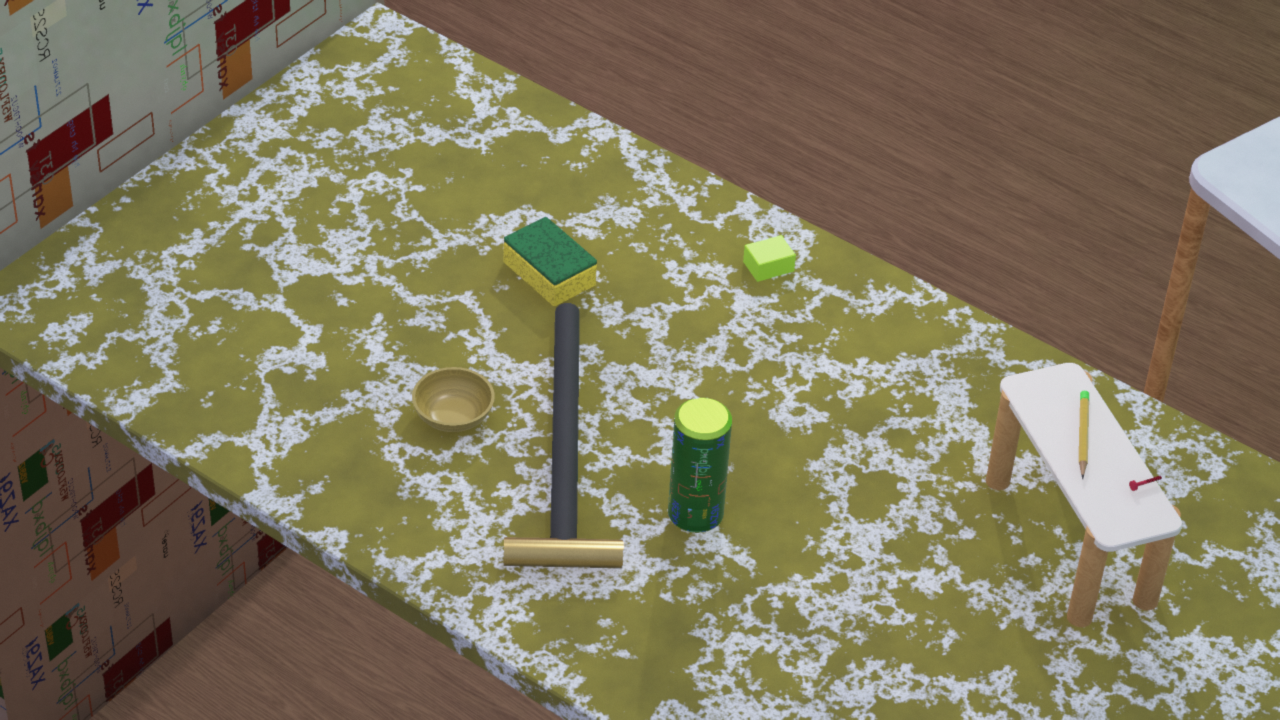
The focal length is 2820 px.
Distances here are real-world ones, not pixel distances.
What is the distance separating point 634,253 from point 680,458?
39.9 cm

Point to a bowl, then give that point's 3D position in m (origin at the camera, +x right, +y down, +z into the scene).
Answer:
(453, 399), at (-0.183, 0.039, 2.757)

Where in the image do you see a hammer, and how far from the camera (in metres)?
[564, 470], 2.665 metres

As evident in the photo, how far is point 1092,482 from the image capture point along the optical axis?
100.37 inches

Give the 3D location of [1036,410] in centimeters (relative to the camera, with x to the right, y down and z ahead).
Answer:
(36.8, 4.7, 261.3)

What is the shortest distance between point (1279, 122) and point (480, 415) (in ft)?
4.460

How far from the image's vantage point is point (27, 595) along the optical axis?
3.178 m

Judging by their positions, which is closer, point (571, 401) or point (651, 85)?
point (571, 401)

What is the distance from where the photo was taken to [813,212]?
413.3 centimetres

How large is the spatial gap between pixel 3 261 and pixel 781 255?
2.606 feet

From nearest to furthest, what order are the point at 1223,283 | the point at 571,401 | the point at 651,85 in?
1. the point at 571,401
2. the point at 1223,283
3. the point at 651,85

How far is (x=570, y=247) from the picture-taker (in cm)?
287.6

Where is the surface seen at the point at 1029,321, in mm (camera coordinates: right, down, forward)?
(551, -54, 3983)

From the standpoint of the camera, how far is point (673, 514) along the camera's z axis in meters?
2.643

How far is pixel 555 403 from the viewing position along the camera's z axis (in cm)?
273.6

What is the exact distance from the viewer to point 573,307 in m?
2.829

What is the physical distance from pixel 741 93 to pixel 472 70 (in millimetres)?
1243

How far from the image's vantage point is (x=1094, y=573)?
2532 millimetres

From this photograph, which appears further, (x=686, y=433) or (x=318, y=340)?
(x=318, y=340)
